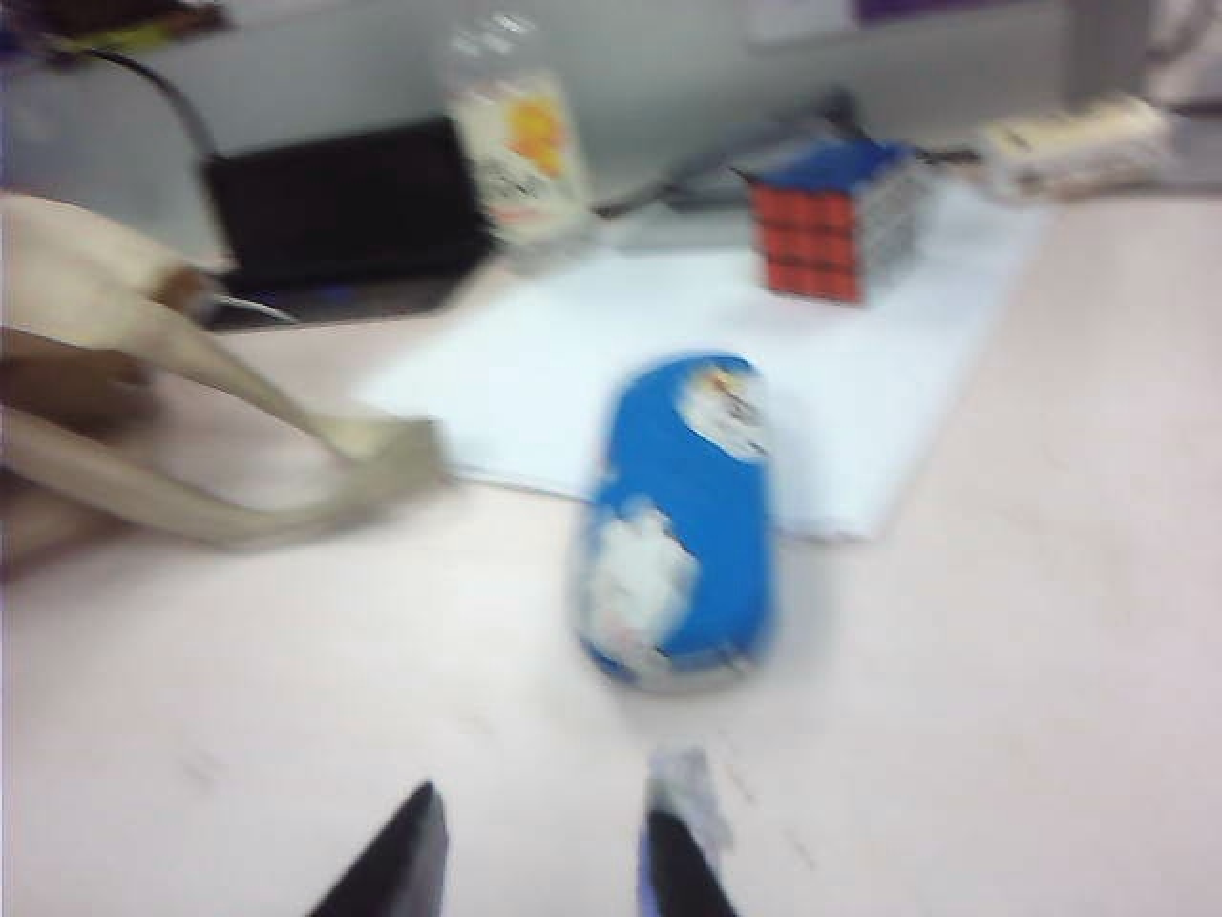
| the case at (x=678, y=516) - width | 0.063 m. |
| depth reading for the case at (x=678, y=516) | 0.272 m. |
